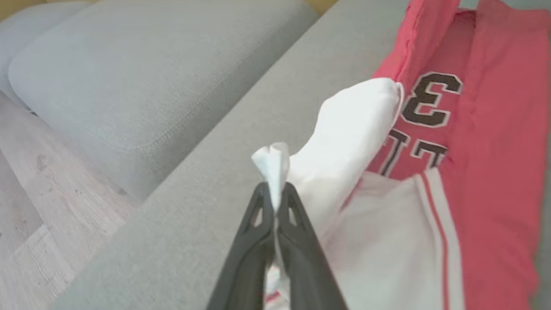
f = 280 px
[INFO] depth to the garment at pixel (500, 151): 21.2cm
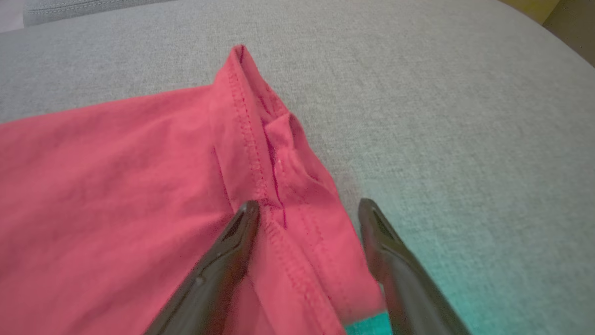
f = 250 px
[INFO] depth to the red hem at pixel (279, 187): 9.9cm
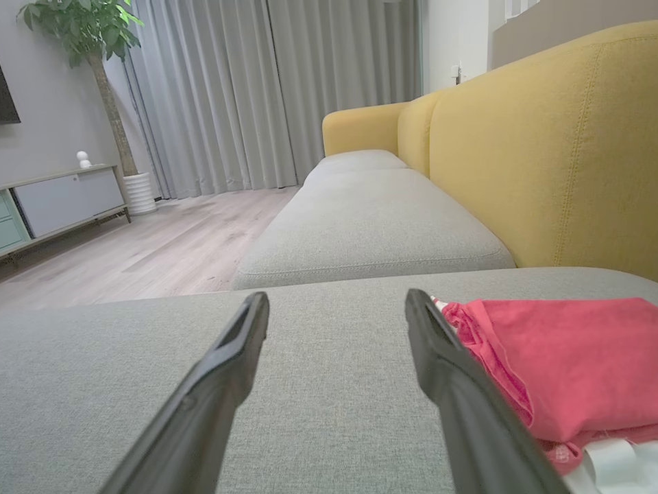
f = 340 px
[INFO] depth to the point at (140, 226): 274.3cm
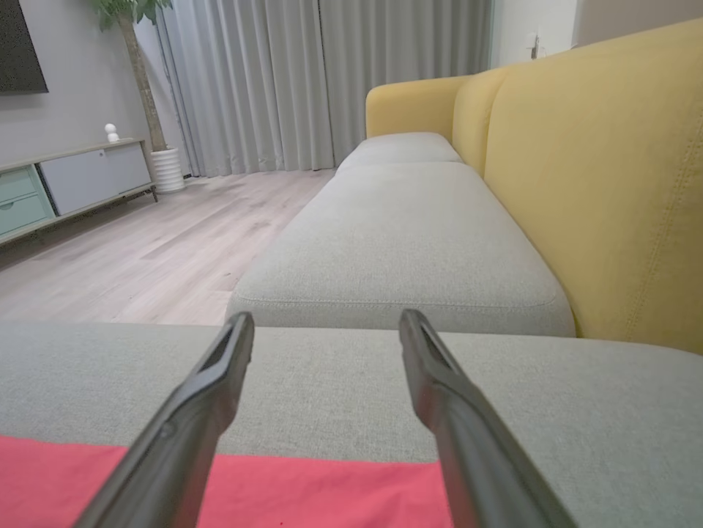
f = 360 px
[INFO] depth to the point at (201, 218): 232.1cm
